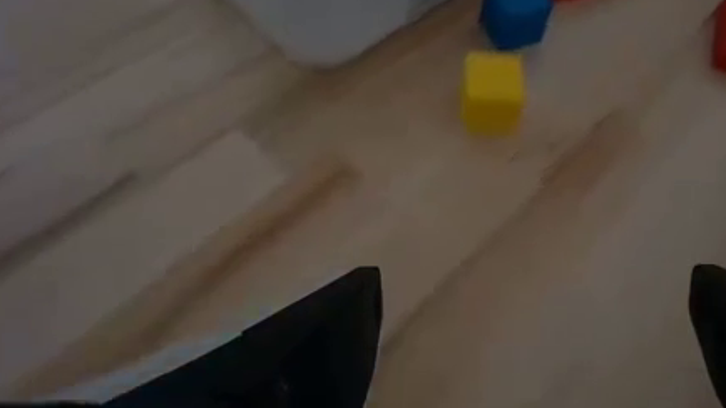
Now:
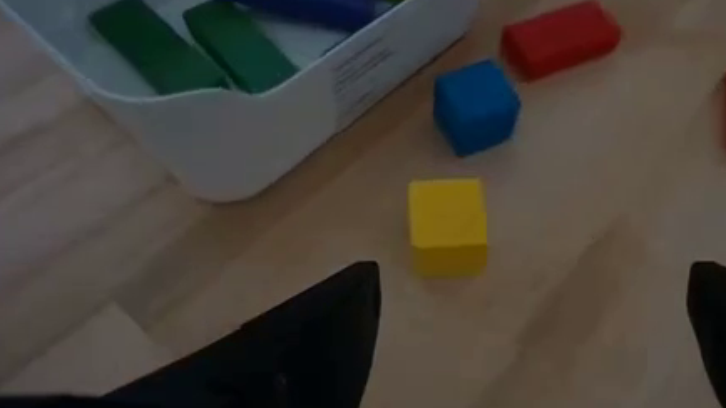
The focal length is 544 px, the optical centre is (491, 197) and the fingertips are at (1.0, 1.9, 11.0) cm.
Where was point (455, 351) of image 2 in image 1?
[490, 186]
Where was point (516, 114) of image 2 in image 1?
[546, 21]
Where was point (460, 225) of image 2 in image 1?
[505, 87]
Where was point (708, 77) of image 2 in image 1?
[700, 12]
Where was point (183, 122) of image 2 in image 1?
out of view
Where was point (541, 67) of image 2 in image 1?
out of view
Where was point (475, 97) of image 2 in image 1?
out of view
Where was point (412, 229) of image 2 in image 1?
[468, 85]
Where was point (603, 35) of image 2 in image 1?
out of view
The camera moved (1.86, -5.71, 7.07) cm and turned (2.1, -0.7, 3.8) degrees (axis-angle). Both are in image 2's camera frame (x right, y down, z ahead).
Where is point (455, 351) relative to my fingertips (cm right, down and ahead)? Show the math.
In image 1: (490, 186)
Lens distortion: small
Without the rotation = (490, 186) rotated by (-2.1, 0.7, -3.8) degrees = (497, 206)
Disparity in y = 206 - 351 = -145 px
Pixels from centre = 206 - 197 = 9 px
Depth = (focal length * move down - pixels from centre * move ahead) / disparity = (544 * (-5.71) - 9 * 7.07) / (-145) = (-3106.24 - 63.63) / (-145) = -3169.87 / (-145) = 21.9 cm
Right of the camera = (x - centre x) * depth / focal length = (455 - 491) * 21.9 / 544 = -1.4 cm
Down from the camera = (y - centre y) * depth / focal length = (351 - 197) * 21.9 / 544 = 6.2 cm
From the fingertips = (right, down, depth) - fingertips = (-1.4, 6.2, 21.9) - (1.0, 1.9, 11.0) = (-2.4, 4.3, 10.9) cm
Between the fingers? no
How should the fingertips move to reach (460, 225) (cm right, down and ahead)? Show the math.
In image 1: (505, 87)
Lens distortion: small
Without the rotation = (505, 87) rotated by (-2.1, 0.7, -3.8) degrees = (505, 107)
Disparity in y = 107 - 225 = -118 px
Pixels from centre = 107 - 197 = -90 px
Depth = (focal length * move down - pixels from centre * move ahead) / disparity = (544 * (-5.71) - (-90) * 7.07) / (-118) = (-3106.24 - (-636.3)) / (-118) = -2469.94 / (-118) = 20.9 cm
Right of the camera = (x - centre x) * depth / focal length = (460 - 491) * 20.9 / 544 = -1.2 cm
Down from the camera = (y - centre y) * depth / focal length = (225 - 197) * 20.9 / 544 = 1.1 cm
From the fingertips = (right, down, depth) - fingertips = (-1.2, 1.1, 20.9) - (1.0, 1.9, 11.0) = (-2.2, -0.8, 9.9) cm
Between the fingers? no
